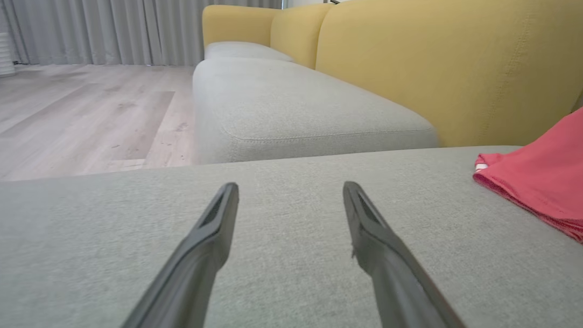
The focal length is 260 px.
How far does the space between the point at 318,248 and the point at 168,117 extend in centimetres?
154.2

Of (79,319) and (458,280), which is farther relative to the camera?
(458,280)

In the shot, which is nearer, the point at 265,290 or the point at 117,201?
the point at 265,290

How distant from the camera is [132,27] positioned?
9.362 feet

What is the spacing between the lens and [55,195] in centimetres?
23.0

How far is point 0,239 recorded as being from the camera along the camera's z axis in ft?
0.564

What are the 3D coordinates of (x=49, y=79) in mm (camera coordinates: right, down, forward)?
(-2035, -714, 2123)

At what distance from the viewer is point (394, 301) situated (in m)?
0.064

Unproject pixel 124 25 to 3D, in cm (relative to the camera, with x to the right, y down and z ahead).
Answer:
(-183.1, -152.8, 282.6)

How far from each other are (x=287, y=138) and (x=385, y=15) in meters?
0.698

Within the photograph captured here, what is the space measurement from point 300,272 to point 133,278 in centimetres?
10.0

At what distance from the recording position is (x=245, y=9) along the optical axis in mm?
2399

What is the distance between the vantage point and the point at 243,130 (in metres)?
0.505

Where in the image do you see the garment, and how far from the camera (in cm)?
(574,179), 23.6 cm

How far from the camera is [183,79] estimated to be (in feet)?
8.135

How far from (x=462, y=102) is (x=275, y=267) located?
67.0 centimetres

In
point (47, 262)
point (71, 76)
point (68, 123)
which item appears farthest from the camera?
point (71, 76)

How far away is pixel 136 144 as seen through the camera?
3.815 ft
